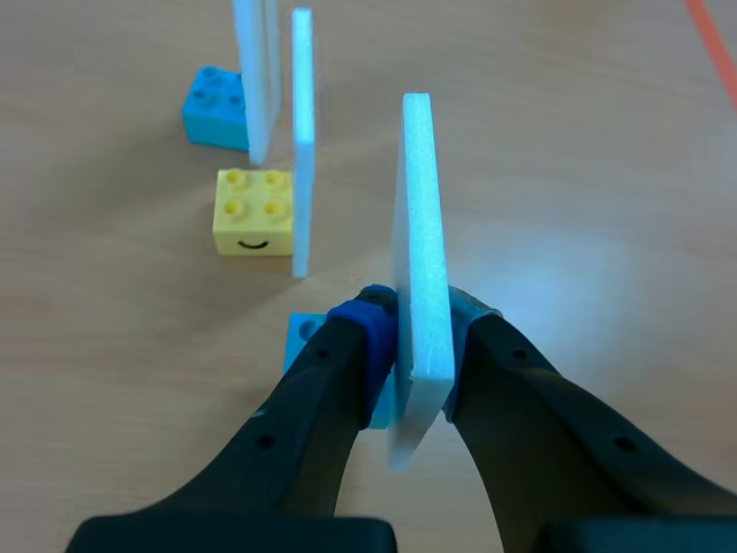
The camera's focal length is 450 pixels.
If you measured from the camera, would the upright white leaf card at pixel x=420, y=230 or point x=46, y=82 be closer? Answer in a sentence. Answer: Depth-wise, of the upright white leaf card at pixel x=420, y=230 and point x=46, y=82, the nearer is the upright white leaf card at pixel x=420, y=230.
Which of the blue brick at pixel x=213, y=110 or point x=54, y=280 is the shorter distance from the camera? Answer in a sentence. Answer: Comparing the blue brick at pixel x=213, y=110 and point x=54, y=280, the smaller distance from the camera belongs to point x=54, y=280.
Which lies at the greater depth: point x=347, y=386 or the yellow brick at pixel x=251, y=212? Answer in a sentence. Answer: Of point x=347, y=386 and the yellow brick at pixel x=251, y=212, the one farther from the camera is the yellow brick at pixel x=251, y=212.
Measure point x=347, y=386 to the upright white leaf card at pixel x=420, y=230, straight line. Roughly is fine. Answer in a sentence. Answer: Taking depth into account, point x=347, y=386 and the upright white leaf card at pixel x=420, y=230 are 0.04 meters apart.
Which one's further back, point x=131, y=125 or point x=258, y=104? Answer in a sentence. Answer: Of the pair point x=131, y=125 and point x=258, y=104, the one farther out is point x=131, y=125.
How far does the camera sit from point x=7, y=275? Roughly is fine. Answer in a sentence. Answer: In camera coordinates, point x=7, y=275 has a depth of 0.17 meters.
